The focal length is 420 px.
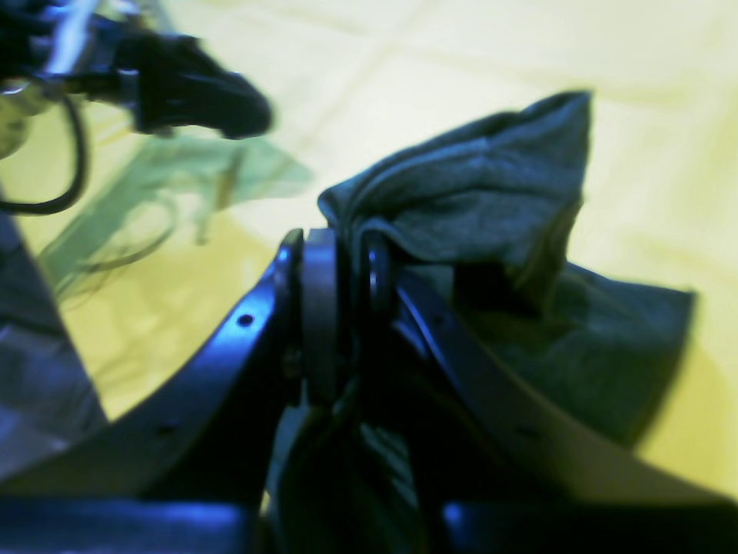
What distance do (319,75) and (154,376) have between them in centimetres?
29.9

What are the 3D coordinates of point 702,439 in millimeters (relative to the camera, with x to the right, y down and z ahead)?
(142, 70, 190)

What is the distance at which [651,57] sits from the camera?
0.952 ft

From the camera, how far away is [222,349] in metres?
0.07

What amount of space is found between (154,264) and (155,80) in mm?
149

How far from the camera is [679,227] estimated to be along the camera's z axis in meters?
0.23

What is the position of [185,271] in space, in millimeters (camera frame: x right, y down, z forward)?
(-149, -4, 331)

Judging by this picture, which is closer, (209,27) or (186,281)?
(186,281)

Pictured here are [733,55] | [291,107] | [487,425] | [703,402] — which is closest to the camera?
[487,425]

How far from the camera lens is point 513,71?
32.2 cm

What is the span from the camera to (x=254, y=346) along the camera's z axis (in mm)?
74

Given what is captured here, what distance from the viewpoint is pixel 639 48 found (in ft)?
0.98

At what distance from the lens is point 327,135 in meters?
0.35

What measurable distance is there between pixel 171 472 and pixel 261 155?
0.35m

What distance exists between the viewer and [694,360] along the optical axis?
0.20 metres

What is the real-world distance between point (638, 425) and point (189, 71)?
315 millimetres

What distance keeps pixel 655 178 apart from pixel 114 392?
380 millimetres

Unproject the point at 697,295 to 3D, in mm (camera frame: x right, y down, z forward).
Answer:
(160, 9, 217)

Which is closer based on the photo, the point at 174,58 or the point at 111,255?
the point at 174,58

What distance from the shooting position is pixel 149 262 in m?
0.35

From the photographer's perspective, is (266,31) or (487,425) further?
(266,31)

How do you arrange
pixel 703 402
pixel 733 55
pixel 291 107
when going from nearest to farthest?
pixel 703 402 < pixel 733 55 < pixel 291 107

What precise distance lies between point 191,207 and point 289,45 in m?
0.21
